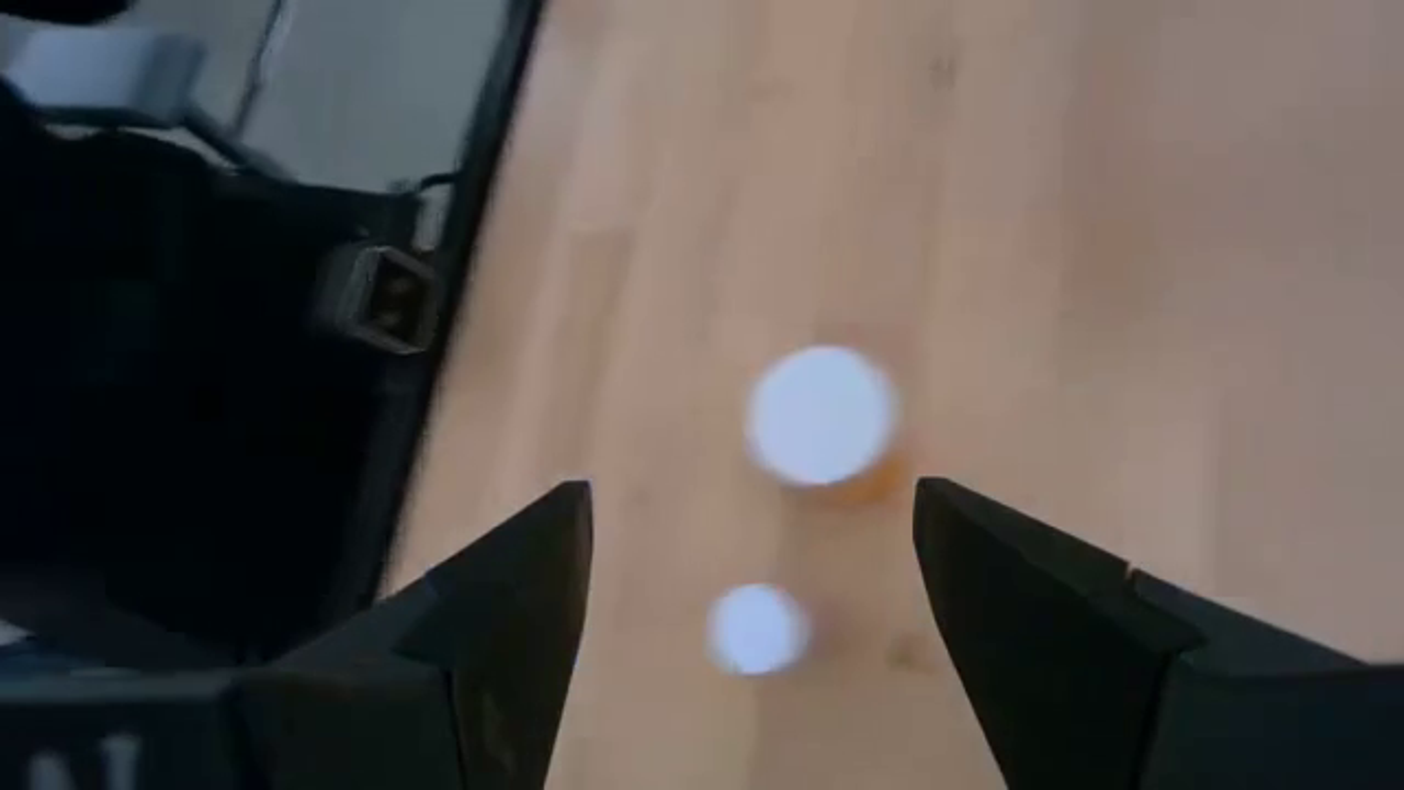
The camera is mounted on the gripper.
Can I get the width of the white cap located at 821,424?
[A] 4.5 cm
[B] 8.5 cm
[A]
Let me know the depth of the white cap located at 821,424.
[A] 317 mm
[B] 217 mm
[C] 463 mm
[B]
